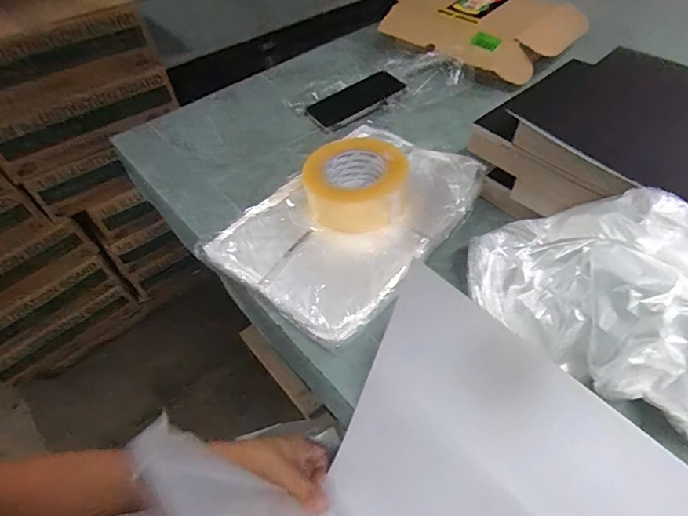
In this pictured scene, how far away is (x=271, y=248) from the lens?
0.560 metres

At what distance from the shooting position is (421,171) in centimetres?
60.8

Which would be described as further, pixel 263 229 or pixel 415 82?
pixel 415 82

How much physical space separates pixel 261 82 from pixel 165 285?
90.7 cm

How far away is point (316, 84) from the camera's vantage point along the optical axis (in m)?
0.847

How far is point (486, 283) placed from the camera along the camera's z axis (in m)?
0.454

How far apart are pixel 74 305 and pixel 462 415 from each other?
1467 millimetres

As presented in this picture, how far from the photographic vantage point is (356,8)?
154.0cm

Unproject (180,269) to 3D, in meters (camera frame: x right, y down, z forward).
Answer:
(-0.563, 0.040, 1.582)

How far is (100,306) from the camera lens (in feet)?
4.982

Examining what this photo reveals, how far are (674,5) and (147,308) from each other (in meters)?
1.726

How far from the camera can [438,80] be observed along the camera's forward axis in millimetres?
754

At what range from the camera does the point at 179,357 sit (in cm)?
176.3

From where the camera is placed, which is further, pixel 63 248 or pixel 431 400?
pixel 63 248

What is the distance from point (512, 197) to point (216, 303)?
1398mm

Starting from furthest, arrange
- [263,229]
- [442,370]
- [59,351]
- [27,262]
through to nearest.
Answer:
[59,351] > [27,262] > [263,229] > [442,370]

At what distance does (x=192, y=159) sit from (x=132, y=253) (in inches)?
32.66

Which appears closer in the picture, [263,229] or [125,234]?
[263,229]

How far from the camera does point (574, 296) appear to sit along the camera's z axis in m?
0.397

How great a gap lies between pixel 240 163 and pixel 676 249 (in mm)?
615

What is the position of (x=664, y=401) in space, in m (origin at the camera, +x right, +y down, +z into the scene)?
(0.281, 0.125, 0.359)

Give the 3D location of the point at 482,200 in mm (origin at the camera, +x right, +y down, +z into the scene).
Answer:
(182, -76, 560)

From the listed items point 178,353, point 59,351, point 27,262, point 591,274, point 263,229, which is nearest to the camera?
point 591,274
